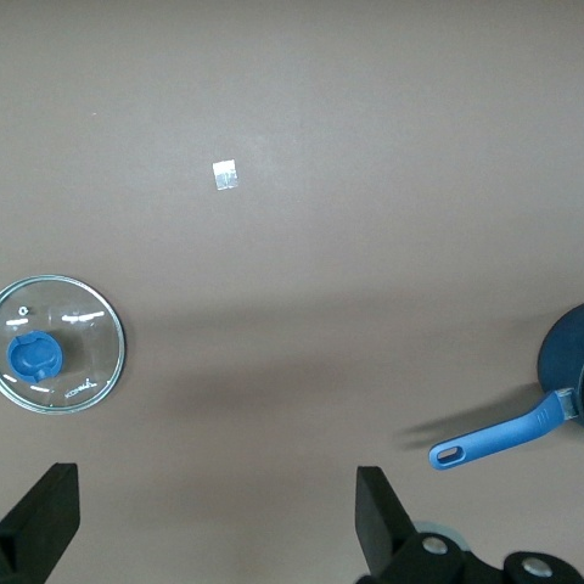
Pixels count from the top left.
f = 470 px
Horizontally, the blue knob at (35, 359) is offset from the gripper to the left.
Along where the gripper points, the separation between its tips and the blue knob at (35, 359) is 34.8 cm.
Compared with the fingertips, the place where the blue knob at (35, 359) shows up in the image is higher.
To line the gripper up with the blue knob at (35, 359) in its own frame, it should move 22.5 cm left and 3.7 cm down.
